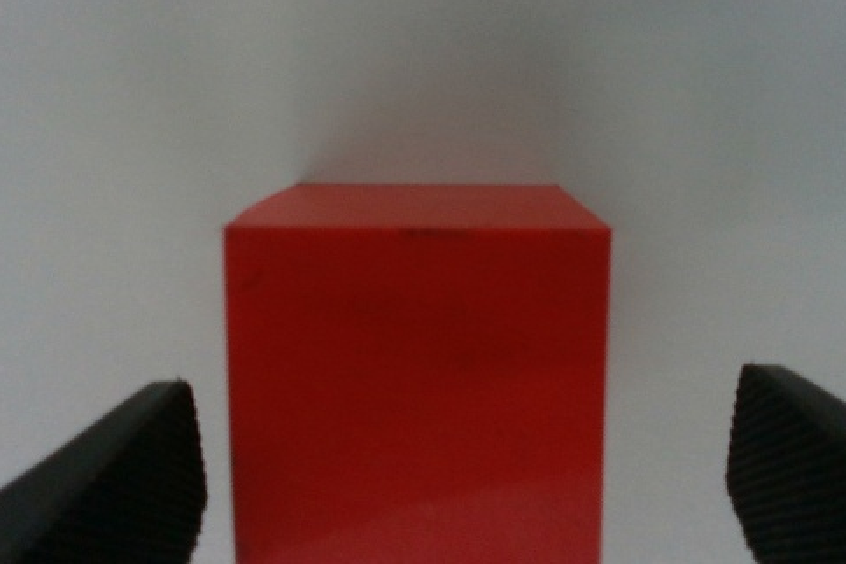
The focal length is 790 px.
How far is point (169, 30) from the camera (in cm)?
14.8
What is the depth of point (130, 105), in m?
0.15
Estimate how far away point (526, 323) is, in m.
0.10
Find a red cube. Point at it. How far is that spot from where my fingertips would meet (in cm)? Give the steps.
Where the fingertips would meet: pixel (475, 466), depth ≈ 11.9 cm
Red cube: pixel (421, 291), depth ≈ 9.8 cm
Forward = object depth - fingertip depth = 9.8 - 11.9 = -2.1 cm
Right of the fingertips ≈ -0.8 cm
Down from the fingertips ≈ -2.7 cm
Total distance = √(forward² + right² + down²) = √((-2.1)² + (-0.8)² + (-2.7)²) = 3.5 cm
